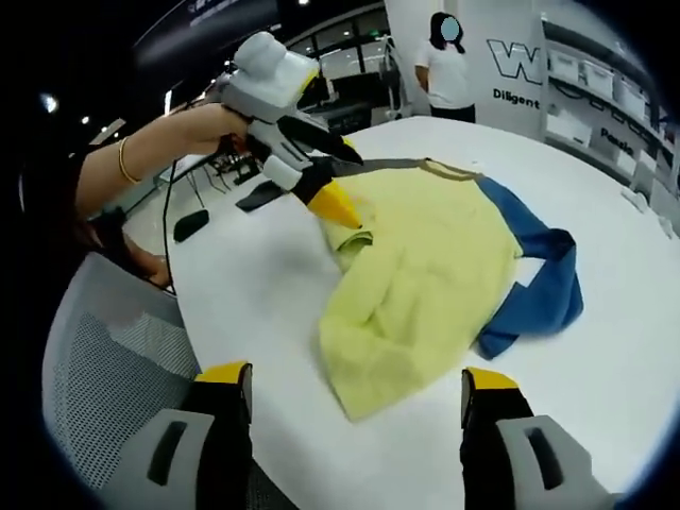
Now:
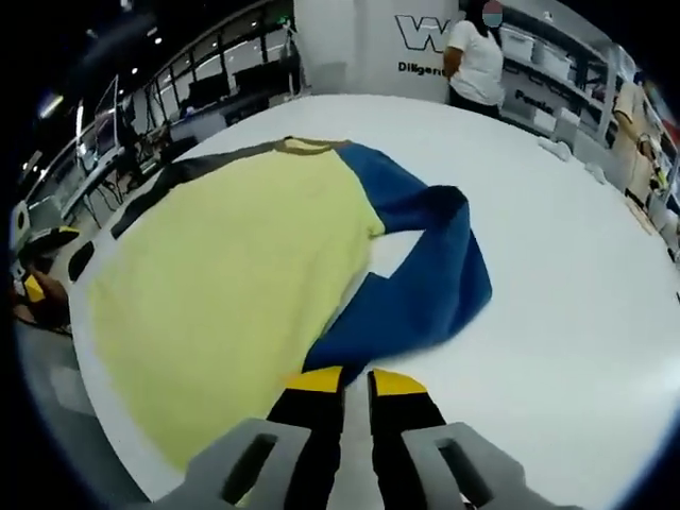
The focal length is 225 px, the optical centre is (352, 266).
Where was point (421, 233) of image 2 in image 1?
[544, 261]
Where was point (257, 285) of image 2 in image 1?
[441, 277]
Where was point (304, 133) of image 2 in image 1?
[436, 156]
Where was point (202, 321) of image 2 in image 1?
[392, 297]
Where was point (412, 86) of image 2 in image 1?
[507, 115]
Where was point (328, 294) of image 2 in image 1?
[494, 292]
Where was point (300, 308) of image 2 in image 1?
[476, 298]
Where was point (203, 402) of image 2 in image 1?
[393, 360]
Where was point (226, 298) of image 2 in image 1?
[415, 282]
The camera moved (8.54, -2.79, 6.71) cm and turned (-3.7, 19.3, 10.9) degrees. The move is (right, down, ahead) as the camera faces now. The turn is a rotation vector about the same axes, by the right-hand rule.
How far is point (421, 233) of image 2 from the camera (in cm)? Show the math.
Match in image 1: (544, 261)
Lens distortion: too large to triangulate
Depth by eye ≈ 19.5 cm
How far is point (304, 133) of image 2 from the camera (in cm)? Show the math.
Match in image 1: (436, 156)
Lens distortion: too large to triangulate
Depth by eye ≈ 40.3 cm
